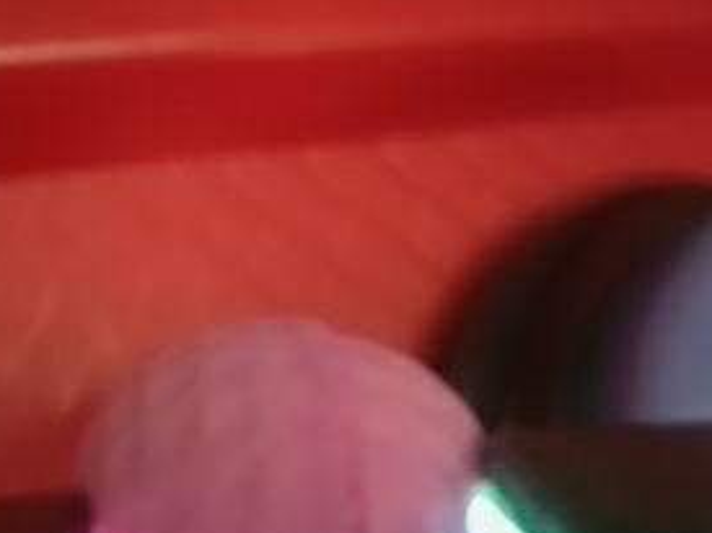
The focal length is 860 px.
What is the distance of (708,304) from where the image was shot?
86 mm

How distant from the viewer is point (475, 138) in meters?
0.116

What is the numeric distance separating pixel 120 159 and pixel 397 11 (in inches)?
1.42

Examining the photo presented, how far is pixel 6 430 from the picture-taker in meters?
0.088

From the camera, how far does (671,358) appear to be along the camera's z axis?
0.083 m

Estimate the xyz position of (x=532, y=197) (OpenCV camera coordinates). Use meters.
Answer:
(0.024, -0.009, 0.117)

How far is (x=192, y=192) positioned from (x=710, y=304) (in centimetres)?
5.8

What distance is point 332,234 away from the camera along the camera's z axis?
0.348ft

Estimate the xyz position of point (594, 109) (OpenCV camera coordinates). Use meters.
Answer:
(0.034, -0.022, 0.123)

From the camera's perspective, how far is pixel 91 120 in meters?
0.090

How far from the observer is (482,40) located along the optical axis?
4.05 inches

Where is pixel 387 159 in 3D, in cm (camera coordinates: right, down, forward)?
(0.4, -1.4, 11.1)

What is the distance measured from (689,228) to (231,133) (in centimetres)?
5.2

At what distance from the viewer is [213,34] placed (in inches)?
3.46

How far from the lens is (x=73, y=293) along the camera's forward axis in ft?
0.305

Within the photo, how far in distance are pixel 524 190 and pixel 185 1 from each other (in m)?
0.053
